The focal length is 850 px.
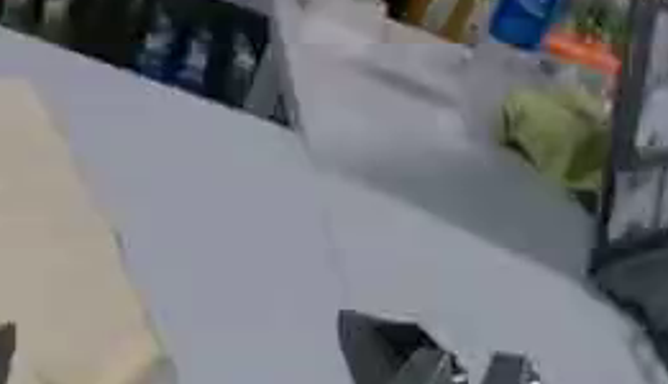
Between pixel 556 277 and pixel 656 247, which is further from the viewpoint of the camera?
pixel 656 247

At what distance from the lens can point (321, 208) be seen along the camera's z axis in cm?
63.2

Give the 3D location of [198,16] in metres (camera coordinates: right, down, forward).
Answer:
(-0.265, -0.341, 1.626)

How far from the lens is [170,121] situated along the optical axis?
2.115 ft

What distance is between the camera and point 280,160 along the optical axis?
2.214 feet

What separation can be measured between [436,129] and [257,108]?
46.0 cm

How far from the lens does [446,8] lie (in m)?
1.52

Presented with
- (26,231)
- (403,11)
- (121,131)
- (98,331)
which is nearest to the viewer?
(98,331)

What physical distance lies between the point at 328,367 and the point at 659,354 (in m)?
0.29

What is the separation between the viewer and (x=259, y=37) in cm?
162.6

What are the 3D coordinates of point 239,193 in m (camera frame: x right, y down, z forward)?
(-0.067, 0.001, 0.592)

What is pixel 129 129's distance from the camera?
60.5 centimetres

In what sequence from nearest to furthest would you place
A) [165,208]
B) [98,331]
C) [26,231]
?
[98,331], [26,231], [165,208]

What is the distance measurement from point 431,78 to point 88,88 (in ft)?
1.92

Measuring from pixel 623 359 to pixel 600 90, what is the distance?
0.61 m

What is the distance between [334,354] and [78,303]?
0.15 meters

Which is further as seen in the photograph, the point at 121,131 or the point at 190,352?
the point at 121,131

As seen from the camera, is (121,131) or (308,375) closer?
(308,375)

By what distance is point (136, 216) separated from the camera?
50.6 cm

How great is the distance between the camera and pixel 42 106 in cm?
56.8

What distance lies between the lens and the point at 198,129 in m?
0.66

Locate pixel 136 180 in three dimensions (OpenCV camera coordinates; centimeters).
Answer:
(-12.9, -0.7, 54.1)

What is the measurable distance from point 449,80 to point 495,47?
0.510 feet
